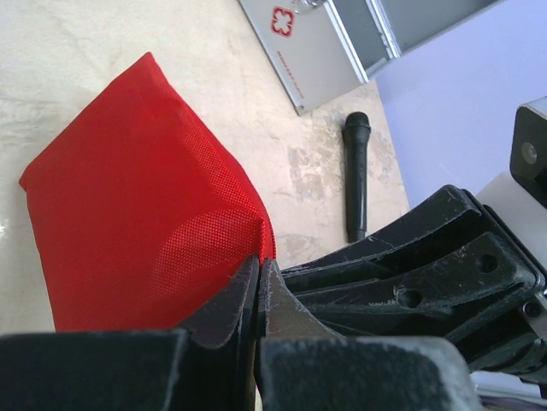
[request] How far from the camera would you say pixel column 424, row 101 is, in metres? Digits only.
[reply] 0.732
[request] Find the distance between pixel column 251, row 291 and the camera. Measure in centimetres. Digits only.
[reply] 10.2
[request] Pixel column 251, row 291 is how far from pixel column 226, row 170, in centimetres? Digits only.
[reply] 8.4
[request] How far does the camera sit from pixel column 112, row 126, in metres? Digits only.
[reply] 0.210
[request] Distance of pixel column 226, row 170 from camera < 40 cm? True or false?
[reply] true
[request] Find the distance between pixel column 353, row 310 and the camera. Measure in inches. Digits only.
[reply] 5.8
